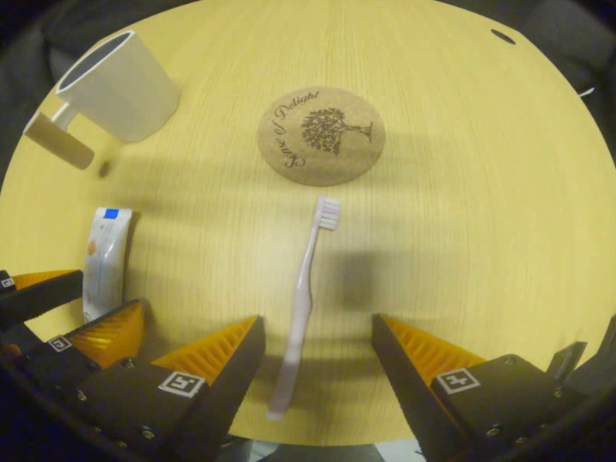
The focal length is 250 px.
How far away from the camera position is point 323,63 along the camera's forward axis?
21.6 centimetres

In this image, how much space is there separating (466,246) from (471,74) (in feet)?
0.789

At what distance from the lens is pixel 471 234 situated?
0.163 meters

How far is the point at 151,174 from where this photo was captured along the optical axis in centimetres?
19.1

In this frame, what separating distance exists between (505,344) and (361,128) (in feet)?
0.784

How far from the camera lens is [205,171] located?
187 millimetres

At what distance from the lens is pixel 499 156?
0.175 metres

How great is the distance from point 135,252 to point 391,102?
0.269 m

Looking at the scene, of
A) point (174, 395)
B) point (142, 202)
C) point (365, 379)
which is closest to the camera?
point (174, 395)

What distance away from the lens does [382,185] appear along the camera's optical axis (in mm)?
177

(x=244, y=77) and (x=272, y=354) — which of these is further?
(x=244, y=77)

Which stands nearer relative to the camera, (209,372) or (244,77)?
(209,372)

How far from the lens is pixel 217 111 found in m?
0.202

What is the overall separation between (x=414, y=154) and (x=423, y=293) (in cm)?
12.0

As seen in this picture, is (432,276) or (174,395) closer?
(174,395)

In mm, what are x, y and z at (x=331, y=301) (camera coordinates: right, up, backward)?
(15, -53, -162)

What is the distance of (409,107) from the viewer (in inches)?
7.67

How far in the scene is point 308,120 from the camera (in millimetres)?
195

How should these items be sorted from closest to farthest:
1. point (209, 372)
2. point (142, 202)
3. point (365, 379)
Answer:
point (209, 372)
point (365, 379)
point (142, 202)

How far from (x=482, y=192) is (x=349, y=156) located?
0.114 meters

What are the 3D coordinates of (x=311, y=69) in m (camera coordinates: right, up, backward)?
(0.003, 0.188, -0.213)

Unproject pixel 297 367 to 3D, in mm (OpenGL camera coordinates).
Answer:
(-7, -105, -151)

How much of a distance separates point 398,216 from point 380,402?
161 millimetres
